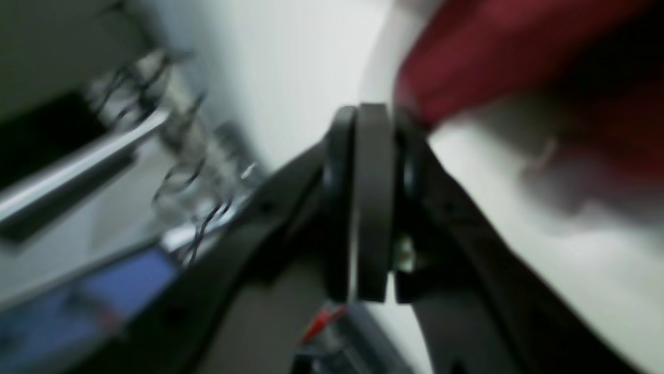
- What's the camera's distance to the spot at pixel column 320, row 13?
- 20.8 cm.
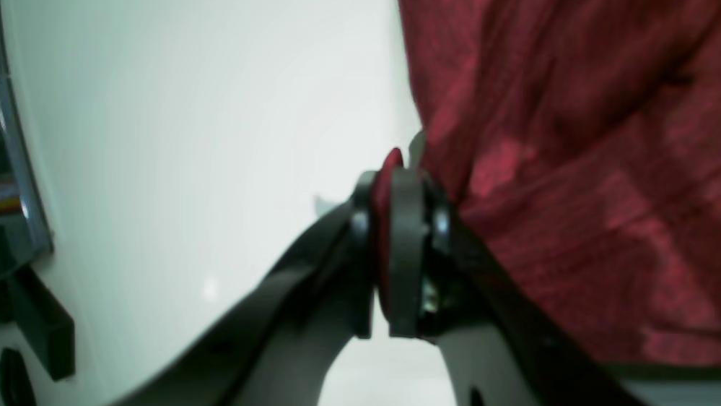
- What's the camera's distance to the spot at pixel column 398, row 381?
- 17.7 cm.
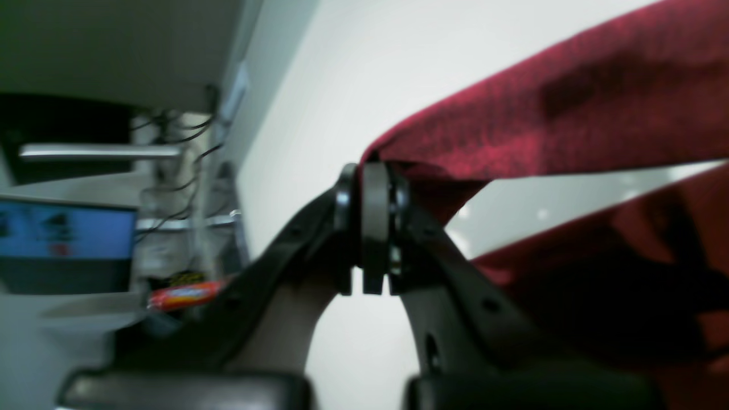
- What's the camera's distance to the spot at pixel column 499, row 193?
- 20.6 cm.
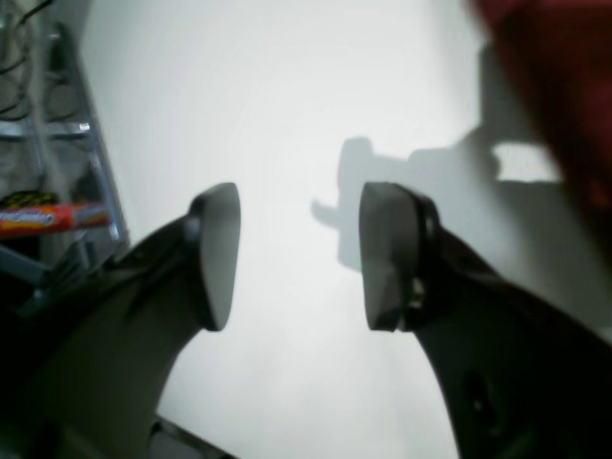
- What's the camera's distance to the spot at pixel column 338, row 224?
- 20.0 cm.
